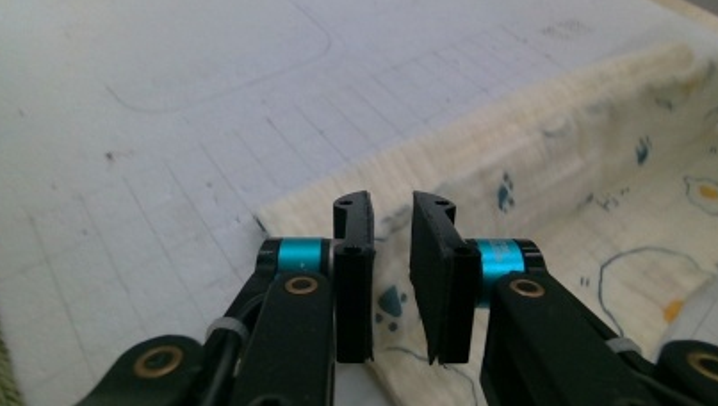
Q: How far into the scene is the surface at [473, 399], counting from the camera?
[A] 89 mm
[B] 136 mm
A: B
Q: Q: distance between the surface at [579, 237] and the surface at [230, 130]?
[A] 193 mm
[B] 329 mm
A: A
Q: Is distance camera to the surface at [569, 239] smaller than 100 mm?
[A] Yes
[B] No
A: B
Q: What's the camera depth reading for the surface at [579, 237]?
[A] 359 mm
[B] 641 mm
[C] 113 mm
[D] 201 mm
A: D
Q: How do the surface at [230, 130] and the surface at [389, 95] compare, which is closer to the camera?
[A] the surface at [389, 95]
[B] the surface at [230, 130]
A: B
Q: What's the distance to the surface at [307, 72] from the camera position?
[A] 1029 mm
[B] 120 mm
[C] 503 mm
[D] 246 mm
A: D
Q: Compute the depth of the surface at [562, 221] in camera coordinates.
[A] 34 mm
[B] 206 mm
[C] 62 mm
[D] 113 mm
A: B
